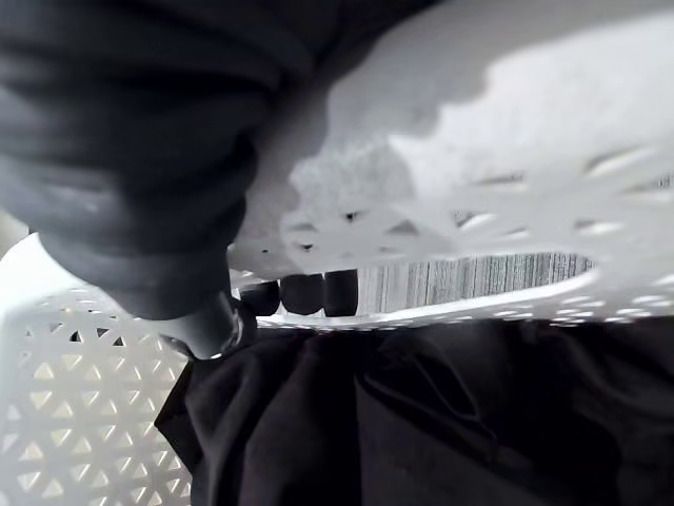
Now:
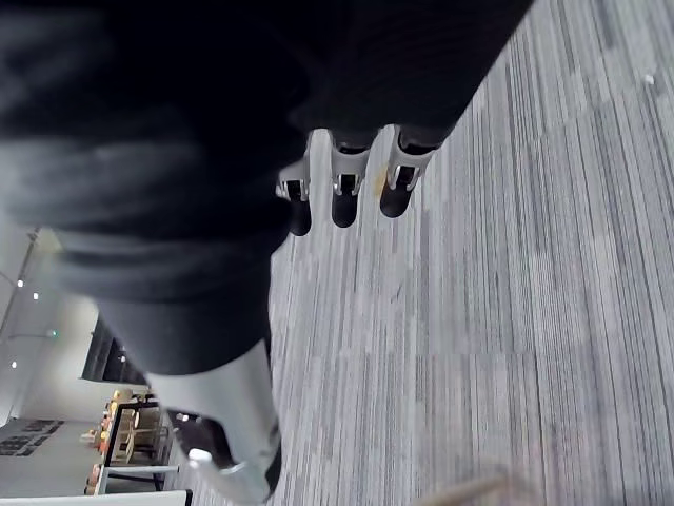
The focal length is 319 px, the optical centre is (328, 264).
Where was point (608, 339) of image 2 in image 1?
hidden
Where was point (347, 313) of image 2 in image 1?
hidden
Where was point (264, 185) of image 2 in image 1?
on the gripper
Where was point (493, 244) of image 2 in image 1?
hidden
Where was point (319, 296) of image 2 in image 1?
hidden
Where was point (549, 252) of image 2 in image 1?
hidden
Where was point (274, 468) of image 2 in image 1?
on the gripper
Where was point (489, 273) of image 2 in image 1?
hidden
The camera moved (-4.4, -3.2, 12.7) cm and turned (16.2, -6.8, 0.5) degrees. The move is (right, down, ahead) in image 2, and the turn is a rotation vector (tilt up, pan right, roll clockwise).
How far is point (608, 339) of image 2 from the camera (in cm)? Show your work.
In image 1: hidden, so can't triangulate
Depth by eye ≈ 51.4 cm
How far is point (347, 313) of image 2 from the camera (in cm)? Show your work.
In image 1: hidden, so can't triangulate
Depth by eye ≈ 122.2 cm
